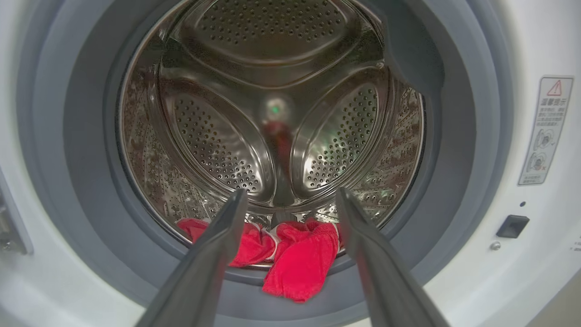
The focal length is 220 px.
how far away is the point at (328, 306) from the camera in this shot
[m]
0.216
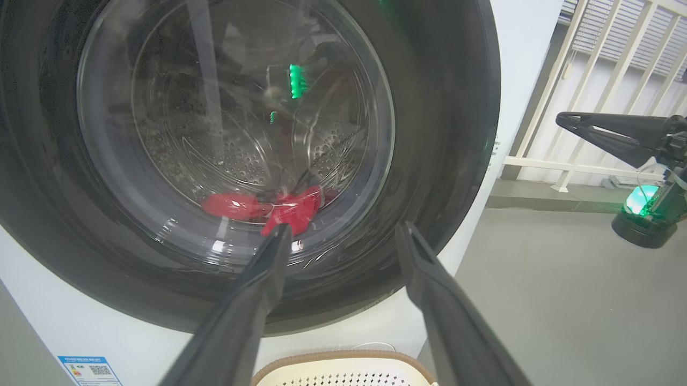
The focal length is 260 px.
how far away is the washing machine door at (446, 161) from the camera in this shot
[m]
0.268
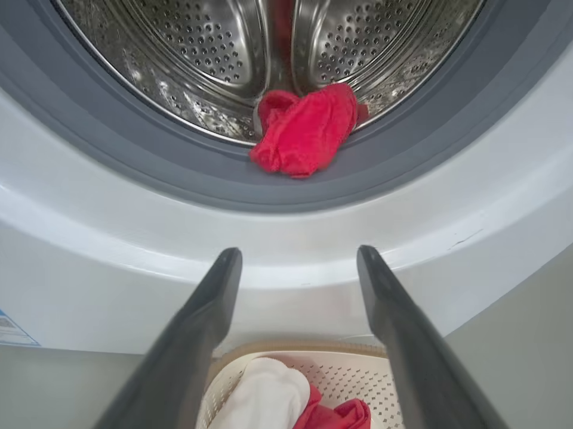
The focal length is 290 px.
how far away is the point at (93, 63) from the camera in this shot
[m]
0.209
